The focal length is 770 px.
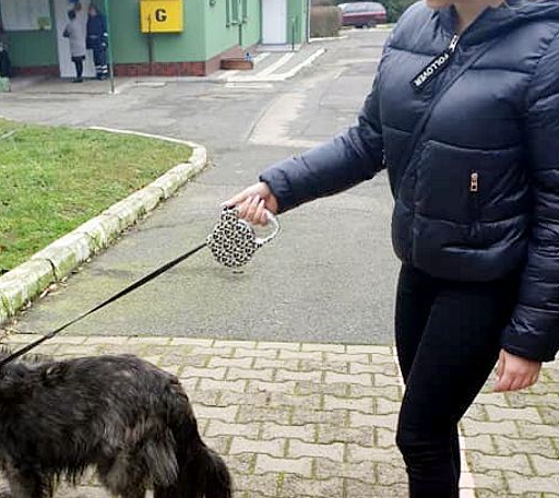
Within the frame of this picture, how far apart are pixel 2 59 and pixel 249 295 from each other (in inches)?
719

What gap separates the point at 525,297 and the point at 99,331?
137 inches

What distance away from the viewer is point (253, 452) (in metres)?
3.65

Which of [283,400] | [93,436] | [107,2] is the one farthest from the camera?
[107,2]

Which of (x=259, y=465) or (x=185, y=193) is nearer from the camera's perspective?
(x=259, y=465)

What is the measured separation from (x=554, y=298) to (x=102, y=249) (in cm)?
517

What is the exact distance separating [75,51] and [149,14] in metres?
2.31

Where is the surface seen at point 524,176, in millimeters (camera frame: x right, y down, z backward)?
(648, -192, -2091)

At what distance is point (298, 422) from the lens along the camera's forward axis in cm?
393

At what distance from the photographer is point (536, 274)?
2083 millimetres

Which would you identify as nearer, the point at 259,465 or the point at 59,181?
the point at 259,465

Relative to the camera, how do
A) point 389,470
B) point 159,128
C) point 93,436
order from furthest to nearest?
point 159,128 > point 389,470 > point 93,436

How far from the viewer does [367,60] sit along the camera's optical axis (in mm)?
27371

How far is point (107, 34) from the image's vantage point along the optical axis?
20125 millimetres

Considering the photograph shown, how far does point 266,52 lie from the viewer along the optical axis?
31.0m

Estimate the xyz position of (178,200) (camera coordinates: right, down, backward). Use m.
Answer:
(-1.15, -0.55, -8.68)

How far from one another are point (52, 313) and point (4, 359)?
2.30m

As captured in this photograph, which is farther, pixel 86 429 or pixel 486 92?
pixel 86 429

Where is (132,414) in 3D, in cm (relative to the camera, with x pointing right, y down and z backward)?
(-55, 62, -281)

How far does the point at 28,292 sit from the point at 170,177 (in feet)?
13.0

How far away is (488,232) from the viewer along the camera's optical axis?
2135 millimetres

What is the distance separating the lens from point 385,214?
8.08 meters

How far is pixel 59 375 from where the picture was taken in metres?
2.92
